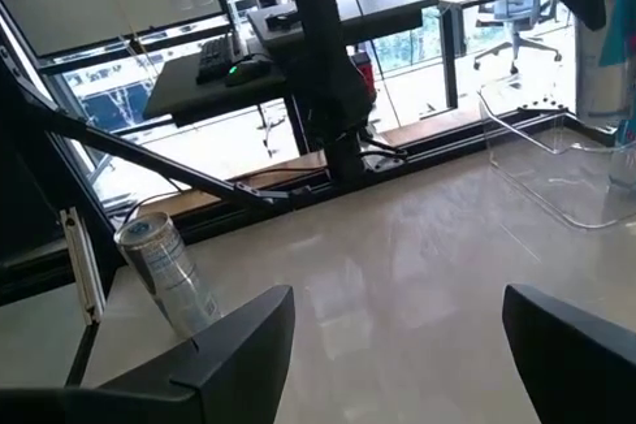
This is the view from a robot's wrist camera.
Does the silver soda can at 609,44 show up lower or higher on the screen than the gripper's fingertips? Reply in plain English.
In the picture, the silver soda can at 609,44 appears higher than the gripper's fingertips.

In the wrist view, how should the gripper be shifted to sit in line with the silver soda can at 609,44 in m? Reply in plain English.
Move the gripper 0.206 metres to the right and 0.079 metres up.

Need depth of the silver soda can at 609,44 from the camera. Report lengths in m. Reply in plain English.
I'd estimate 0.369 metres.

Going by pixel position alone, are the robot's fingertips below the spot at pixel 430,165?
Yes.

